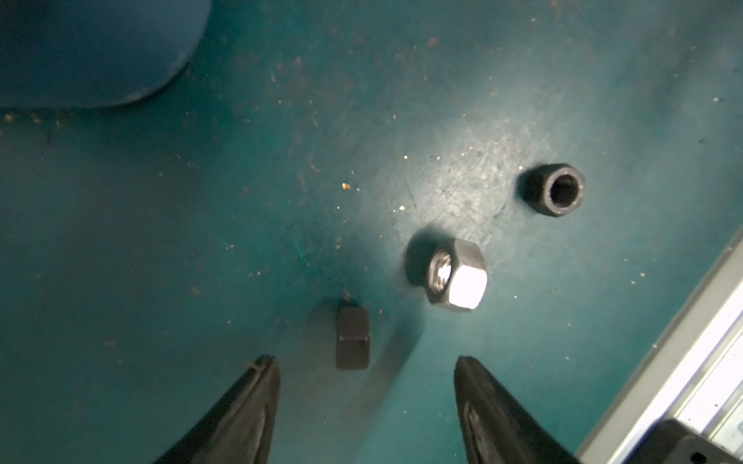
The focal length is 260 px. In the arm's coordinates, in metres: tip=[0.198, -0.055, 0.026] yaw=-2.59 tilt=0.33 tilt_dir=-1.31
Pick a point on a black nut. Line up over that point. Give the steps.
Black nut: at (353, 339)
Spot straight below the gripper: (367, 368)
Offset right in the image ≈ -0.004 m
Offset up in the image ≈ 0.012 m
Image right, in the arm's axes = (cos(yaw), sin(yaw)) = (cos(-2.59), sin(-2.59)) = (-0.852, -0.524)
Image up, in the arm's axes = (-sin(yaw), cos(yaw)) = (0.524, -0.852)
Move = offset right · image right + offset up · image up = -0.004 · (-0.852, -0.524) + 0.012 · (0.524, -0.852) = (0.010, -0.008) m
New position = tip + move = (0.198, -0.055) + (0.010, -0.008) = (0.208, -0.063) m
Distance to move = √(0.010² + (-0.008)²) = 0.013 m
Already lined up (within 0.02 m)? 0.013 < 0.02, so yes
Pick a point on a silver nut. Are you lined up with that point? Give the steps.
Silver nut: at (456, 275)
Spot straight below the gripper: (367, 368)
Offset right in the image ≈ 0.031 m
Offset up in the image ≈ 0.035 m
Image right, in the arm's axes = (cos(yaw), sin(yaw)) = (cos(-2.59), sin(-2.59)) = (-0.852, -0.524)
Image up, in the arm's axes = (-sin(yaw), cos(yaw)) = (0.524, -0.852)
Move = offset right · image right + offset up · image up = 0.031 · (-0.852, -0.524) + 0.035 · (0.524, -0.852) = (-0.008, -0.046) m
New position = tip + move = (0.198, -0.055) + (-0.008, -0.046) = (0.190, -0.101) m
Distance to move = √((-0.008)² + (-0.046)²) = 0.047 m
Lined up (within 0.02 m)? 0.047 ≥ 0.02, so no
